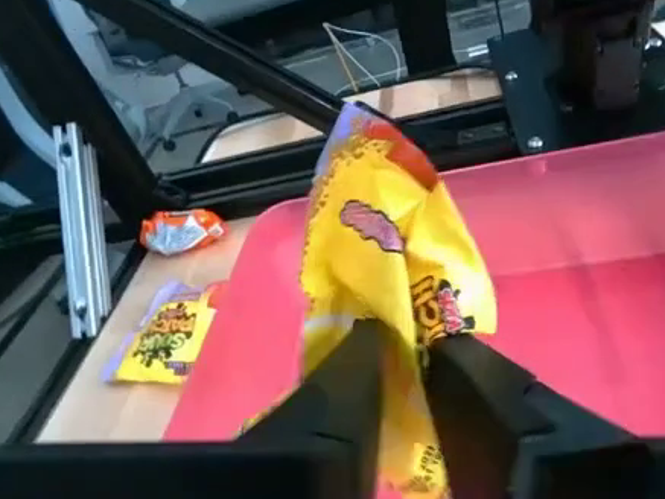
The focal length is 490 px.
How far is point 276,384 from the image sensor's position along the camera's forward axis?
23.9 cm

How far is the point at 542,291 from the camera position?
249 millimetres

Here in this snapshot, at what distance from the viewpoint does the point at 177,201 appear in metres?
0.41

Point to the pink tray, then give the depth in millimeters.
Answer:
[627,254], 245 millimeters

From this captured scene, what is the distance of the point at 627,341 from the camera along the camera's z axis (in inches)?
8.39

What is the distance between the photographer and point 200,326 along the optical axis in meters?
0.30

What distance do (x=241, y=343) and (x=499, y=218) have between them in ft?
0.46

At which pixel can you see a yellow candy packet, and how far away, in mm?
(390, 241), 97 mm

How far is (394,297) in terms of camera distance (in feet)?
0.31

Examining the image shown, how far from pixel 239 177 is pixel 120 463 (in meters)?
0.41

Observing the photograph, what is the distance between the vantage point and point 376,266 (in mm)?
97

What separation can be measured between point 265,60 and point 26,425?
27.0 cm

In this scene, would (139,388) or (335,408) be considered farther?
(139,388)

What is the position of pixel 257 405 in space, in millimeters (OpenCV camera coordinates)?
(-33, 69, 221)

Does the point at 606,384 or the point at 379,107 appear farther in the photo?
the point at 379,107

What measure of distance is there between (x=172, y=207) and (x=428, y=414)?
1.161ft

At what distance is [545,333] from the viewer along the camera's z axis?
0.23 m

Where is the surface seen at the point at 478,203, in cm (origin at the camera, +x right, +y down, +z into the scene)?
(7.3, -2.3, 24.3)

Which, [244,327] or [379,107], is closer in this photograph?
[244,327]
